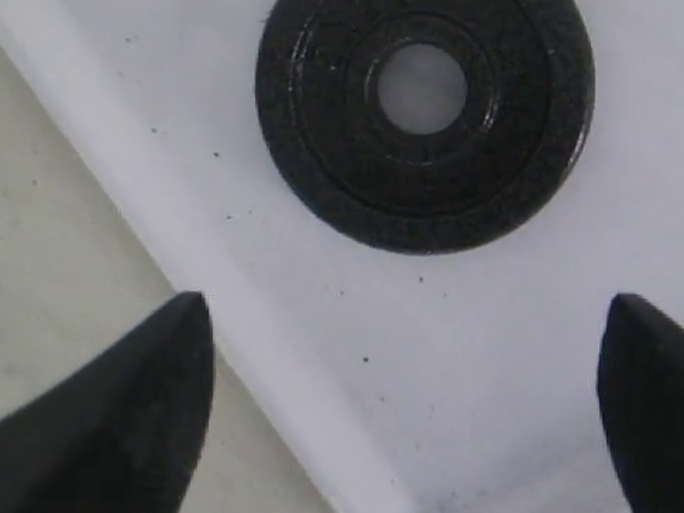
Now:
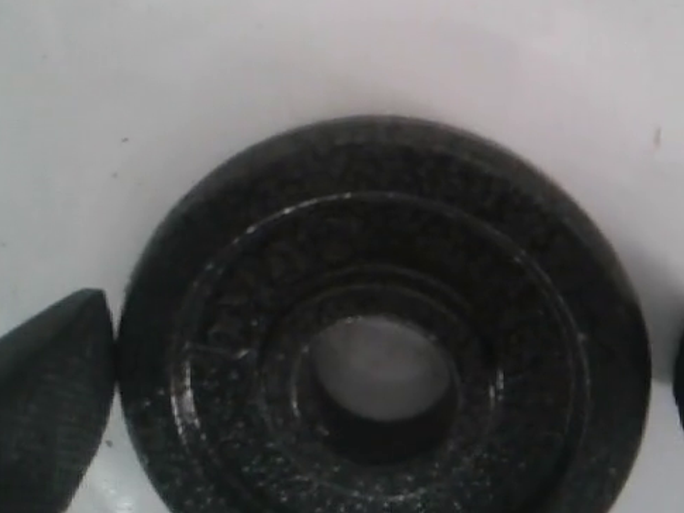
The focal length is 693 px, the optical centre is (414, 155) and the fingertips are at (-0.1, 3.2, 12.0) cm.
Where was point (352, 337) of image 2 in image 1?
[402, 74]
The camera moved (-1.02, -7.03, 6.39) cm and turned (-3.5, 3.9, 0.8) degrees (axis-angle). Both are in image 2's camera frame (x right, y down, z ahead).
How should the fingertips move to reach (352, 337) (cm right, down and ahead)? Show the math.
Match in image 1: (402, 74)
Lens distortion: small
Without the rotation = (402, 74) rotated by (3.5, -3.9, -0.8) degrees = (353, 31)
Disparity in y = 31 - 337 = -306 px
Pixels from centre = 31 - 155 = -124 px
Depth = (focal length × move down - pixels from centre × move ahead) / disparity = (693 × (-7.03) - (-124) × 6.39) / (-306) = (-4871.79 - (-792.36)) / (-306) = -4079.43 / (-306) = 13.3 cm
Right of the camera = (x - centre x) × depth / focal length = (352 - 414) × 13.3 / 693 = -1.2 cm
Down from the camera = (y - centre y) × depth / focal length = (337 - 155) × 13.3 / 693 = 3.5 cm
Offset = (right, down, depth) - fingertips = (-1.2, 3.5, 13.3) - (-0.1, 3.2, 12.0) = (-1.1, 0.3, 1.3) cm
Between the fingers? maybe
